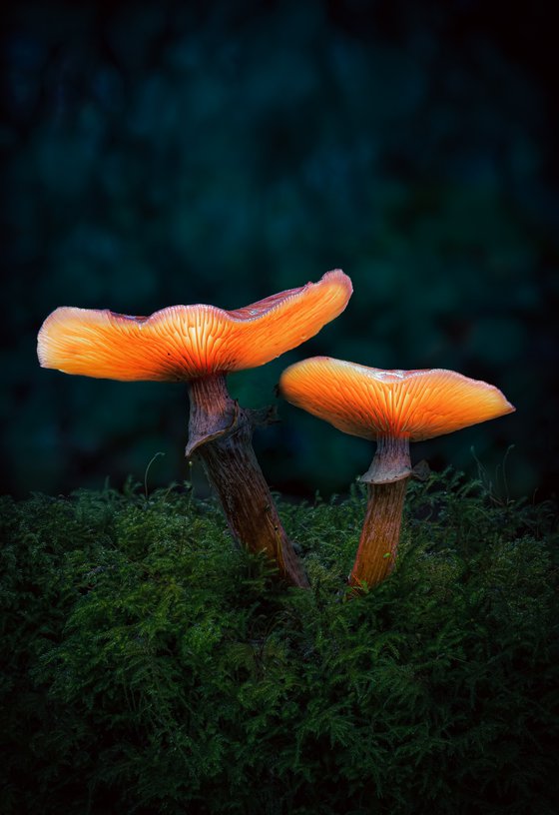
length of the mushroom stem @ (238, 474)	59 mm
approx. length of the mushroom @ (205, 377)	89 mm
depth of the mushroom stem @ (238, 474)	203 mm
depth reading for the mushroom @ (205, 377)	204 mm
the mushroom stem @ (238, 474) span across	13 mm
